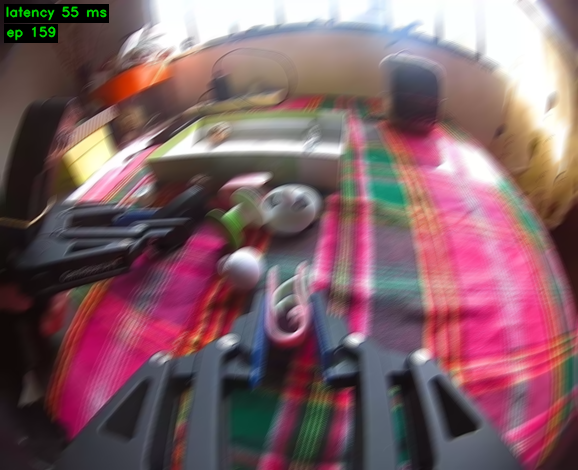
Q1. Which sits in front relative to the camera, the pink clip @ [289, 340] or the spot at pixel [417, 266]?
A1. pink clip @ [289, 340]

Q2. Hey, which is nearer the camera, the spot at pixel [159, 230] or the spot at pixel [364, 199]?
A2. spot at pixel [159, 230]

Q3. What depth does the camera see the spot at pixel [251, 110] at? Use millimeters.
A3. 443

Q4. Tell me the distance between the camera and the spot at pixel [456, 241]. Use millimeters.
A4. 146

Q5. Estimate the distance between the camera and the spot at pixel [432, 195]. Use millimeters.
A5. 186

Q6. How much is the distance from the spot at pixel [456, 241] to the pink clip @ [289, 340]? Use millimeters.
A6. 154

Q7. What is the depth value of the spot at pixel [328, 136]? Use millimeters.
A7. 283

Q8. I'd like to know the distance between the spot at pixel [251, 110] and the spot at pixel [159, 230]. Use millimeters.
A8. 417

